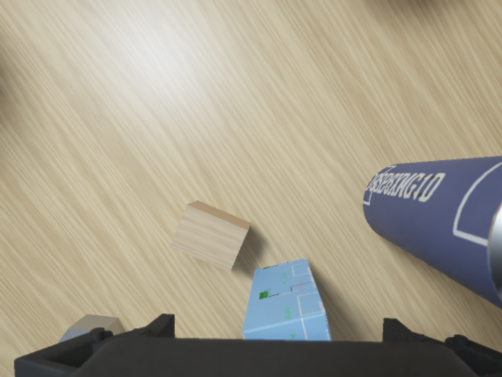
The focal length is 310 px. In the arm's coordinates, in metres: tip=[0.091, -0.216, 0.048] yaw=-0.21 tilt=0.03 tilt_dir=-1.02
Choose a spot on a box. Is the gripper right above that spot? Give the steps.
Box: at (285, 305)
Spot straight below the gripper: (277, 272)
Error right in the picture ≈ 0.004 m
Error up in the picture ≈ 0.007 m (measured parallel to the ground, though from here the point appears below the landing spot)
Picture right, in the arm's axes = (cos(yaw), sin(yaw)) = (cos(-0.21), sin(-0.21)) = (0.978, -0.208)
Picture up, in the arm's axes = (-sin(yaw), cos(yaw)) = (0.208, 0.978)
Move = error right × picture right + error up × picture up = 0.004 × (0.978, -0.208) + 0.007 × (0.208, 0.978) = (0.005, 0.006) m
Target = tip + move = (0.091, -0.216) + (0.005, 0.006) = (0.096, -0.210) m
Distance to move = √(0.005² + 0.006²) = 0.008 m
Lined up (within 0.02 m)? 0.008 < 0.02, so yes
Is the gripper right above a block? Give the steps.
Block: at (210, 234)
Spot straight below the gripper: (277, 272)
Error right in the picture ≈ -0.042 m
Error up in the picture ≈ 0.032 m
Picture right, in the arm's axes = (cos(yaw), sin(yaw)) = (cos(-0.21), sin(-0.21)) = (0.978, -0.208)
Picture up, in the arm's axes = (-sin(yaw), cos(yaw)) = (0.208, 0.978)
Move = error right × picture right + error up × picture up = -0.042 × (0.978, -0.208) + 0.032 × (0.208, 0.978) = (-0.034, 0.040) m
Target = tip + move = (0.091, -0.216) + (-0.034, 0.040) = (0.057, -0.176) m
Distance to move = √((-0.034)² + 0.040²) = 0.052 m
Lined up (within 0.02 m)? 0.052 ≥ 0.02, so no
